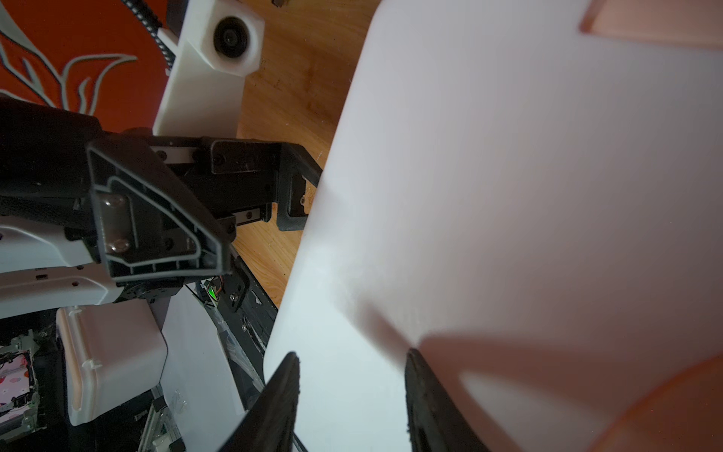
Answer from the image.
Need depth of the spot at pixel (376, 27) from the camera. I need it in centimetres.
Somewhere near 9.6 centimetres.

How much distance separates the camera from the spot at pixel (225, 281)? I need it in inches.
That's 17.7 inches.

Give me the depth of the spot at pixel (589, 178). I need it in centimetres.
Roughly 6.3 centimetres from the viewpoint.

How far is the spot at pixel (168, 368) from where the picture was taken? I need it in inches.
About 24.4 inches.

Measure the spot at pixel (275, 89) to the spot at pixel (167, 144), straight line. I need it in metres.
I get 0.255 metres.

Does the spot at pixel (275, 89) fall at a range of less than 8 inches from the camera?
No.

